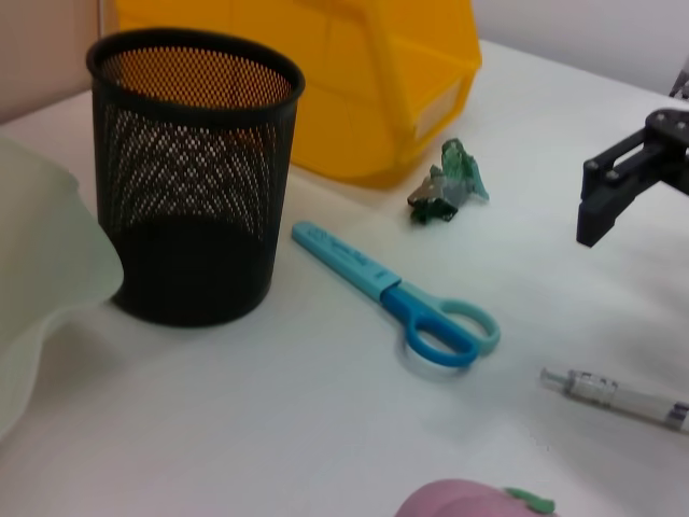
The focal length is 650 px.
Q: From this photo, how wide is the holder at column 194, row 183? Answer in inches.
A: 3.0 in
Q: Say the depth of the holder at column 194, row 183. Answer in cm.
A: 25.0 cm
